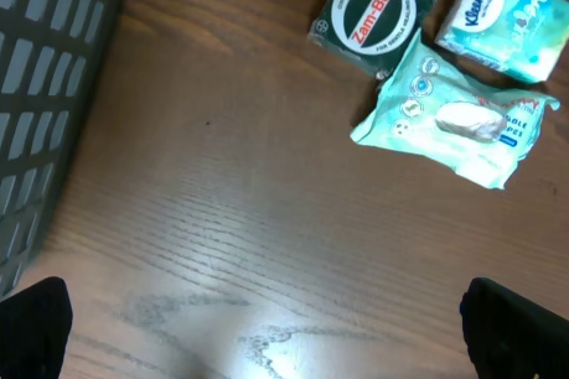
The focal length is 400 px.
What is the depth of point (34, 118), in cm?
21.9
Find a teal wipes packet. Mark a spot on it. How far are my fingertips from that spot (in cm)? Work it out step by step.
Where the fingertips would meet: at (258, 303), depth ≈ 9.5 cm
Teal wipes packet: at (459, 121), depth ≈ 27.1 cm
Ahead = object depth - fingertip depth = 27.1 - 9.5 = 17.6 cm
Right of the fingertips ≈ 13.4 cm
Down from the fingertips ≈ -6.0 cm
Distance = √(ahead² + right² + down²) = √(17.6² + 13.4² + (-6.0)²) = 22.9 cm
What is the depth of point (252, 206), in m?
0.308
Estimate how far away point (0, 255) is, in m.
0.237
